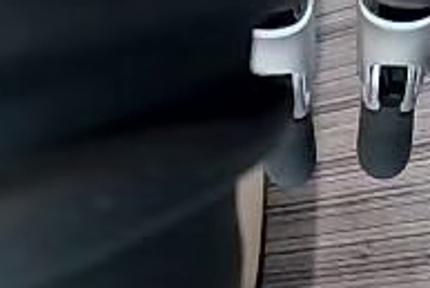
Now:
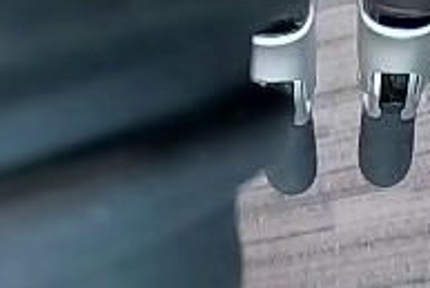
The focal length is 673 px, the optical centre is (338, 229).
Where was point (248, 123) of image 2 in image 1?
on the gripper
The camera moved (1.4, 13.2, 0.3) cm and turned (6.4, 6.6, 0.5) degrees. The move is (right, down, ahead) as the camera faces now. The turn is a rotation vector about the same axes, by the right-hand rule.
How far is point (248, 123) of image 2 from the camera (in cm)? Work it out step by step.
In image 1: it moves with the camera, so can't triangulate
Depth by eye ≈ 6.2 cm
